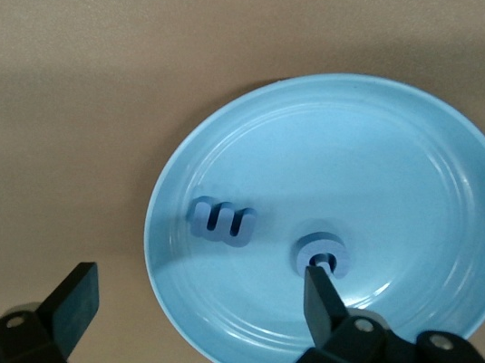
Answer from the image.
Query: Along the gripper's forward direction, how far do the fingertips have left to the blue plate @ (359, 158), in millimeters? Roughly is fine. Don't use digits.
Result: thirty-five millimetres
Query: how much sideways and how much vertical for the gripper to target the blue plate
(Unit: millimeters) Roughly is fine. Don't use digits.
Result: right eighty-five millimetres, up fifty-four millimetres
